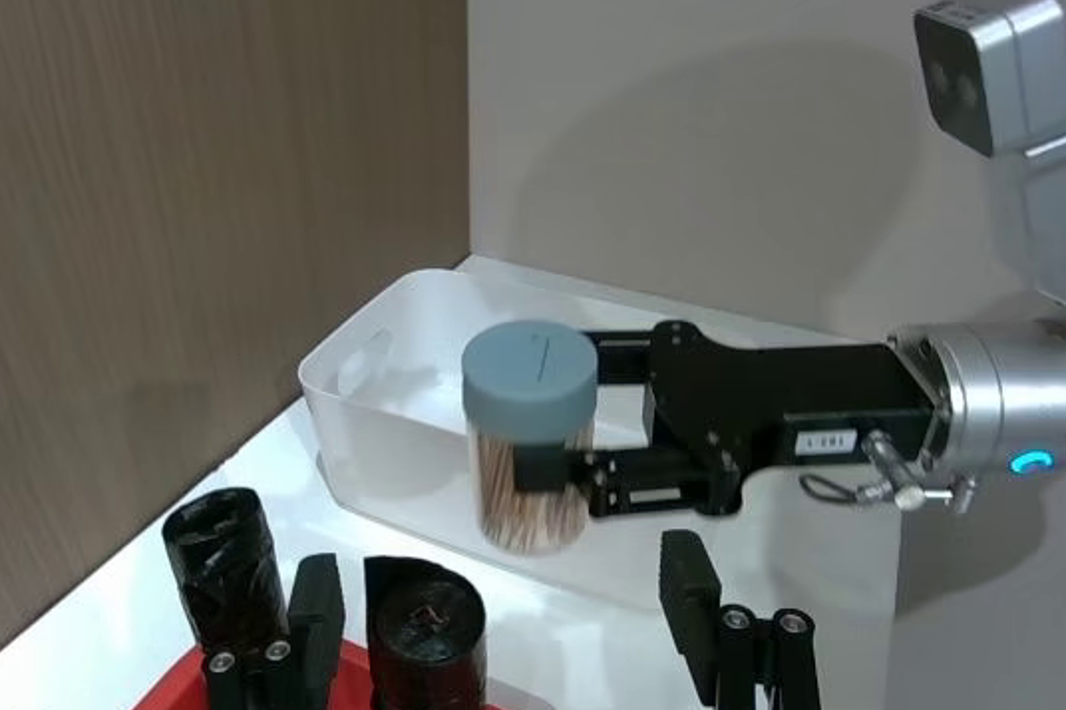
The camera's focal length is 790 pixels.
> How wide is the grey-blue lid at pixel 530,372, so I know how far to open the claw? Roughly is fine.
46 millimetres.
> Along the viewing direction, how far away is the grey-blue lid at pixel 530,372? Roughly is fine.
281 millimetres.
